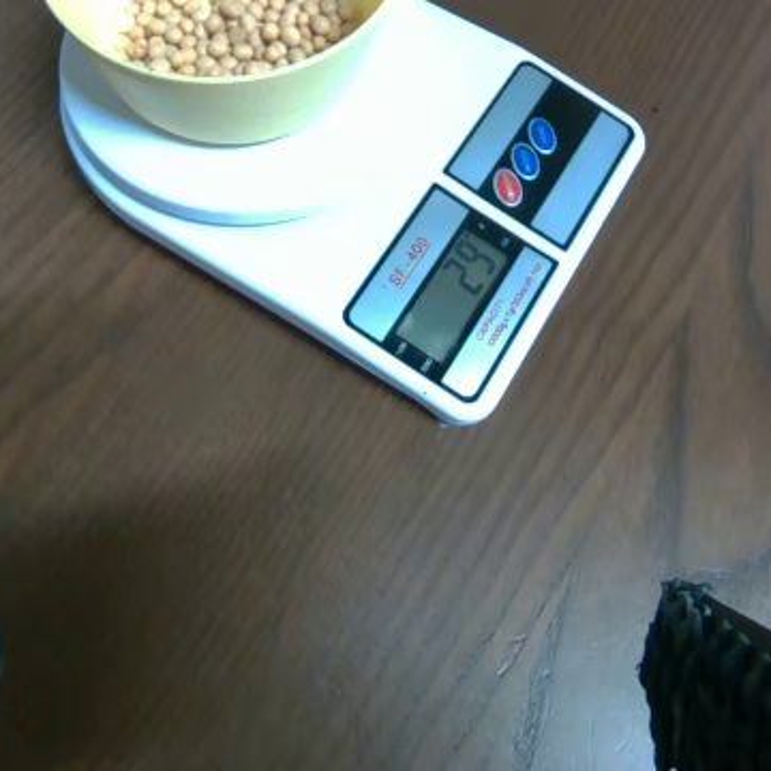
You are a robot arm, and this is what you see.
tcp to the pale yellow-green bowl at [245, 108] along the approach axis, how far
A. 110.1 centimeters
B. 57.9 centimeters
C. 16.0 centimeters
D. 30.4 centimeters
C
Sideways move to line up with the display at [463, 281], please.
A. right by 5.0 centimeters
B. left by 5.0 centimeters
A
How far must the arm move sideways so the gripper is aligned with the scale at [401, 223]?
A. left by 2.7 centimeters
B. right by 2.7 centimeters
B
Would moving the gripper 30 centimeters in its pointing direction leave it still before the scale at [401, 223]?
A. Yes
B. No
B
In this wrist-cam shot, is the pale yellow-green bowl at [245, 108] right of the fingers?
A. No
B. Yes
A
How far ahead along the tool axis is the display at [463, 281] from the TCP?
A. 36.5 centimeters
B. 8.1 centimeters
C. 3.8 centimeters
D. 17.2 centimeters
D
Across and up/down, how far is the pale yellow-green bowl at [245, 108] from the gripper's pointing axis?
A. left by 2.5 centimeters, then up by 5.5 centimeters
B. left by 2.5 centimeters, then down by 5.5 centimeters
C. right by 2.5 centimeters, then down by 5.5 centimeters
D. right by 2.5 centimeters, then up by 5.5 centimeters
A
